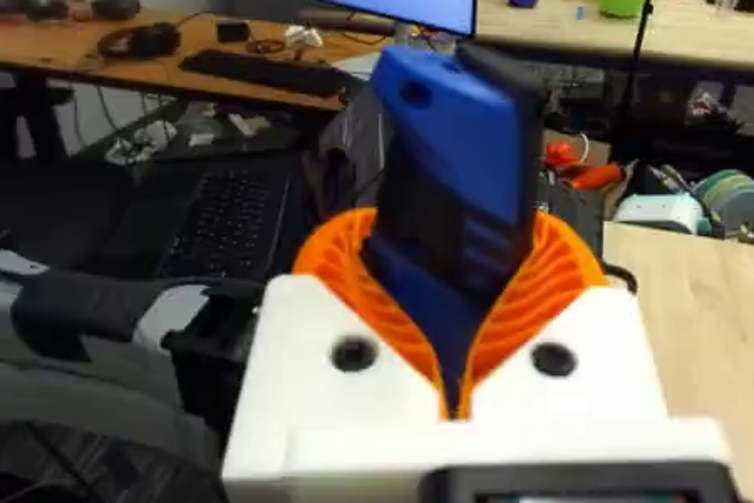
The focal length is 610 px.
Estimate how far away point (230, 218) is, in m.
0.864
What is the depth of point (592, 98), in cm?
325.6
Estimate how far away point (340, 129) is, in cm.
91.0
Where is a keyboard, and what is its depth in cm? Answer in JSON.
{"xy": [315, 81], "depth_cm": 175.4}
